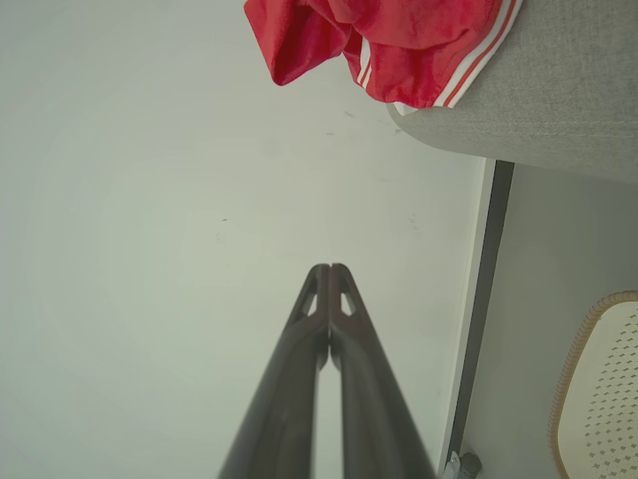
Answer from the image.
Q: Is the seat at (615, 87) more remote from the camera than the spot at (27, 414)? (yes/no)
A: no
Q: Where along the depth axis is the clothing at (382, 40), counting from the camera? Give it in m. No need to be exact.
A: 0.21 meters
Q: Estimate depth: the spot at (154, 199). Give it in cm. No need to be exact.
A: 64 centimeters
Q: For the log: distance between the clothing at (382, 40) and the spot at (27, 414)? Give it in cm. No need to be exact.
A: 109 centimeters
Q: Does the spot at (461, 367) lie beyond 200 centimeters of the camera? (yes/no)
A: no
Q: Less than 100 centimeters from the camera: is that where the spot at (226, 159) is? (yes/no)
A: yes
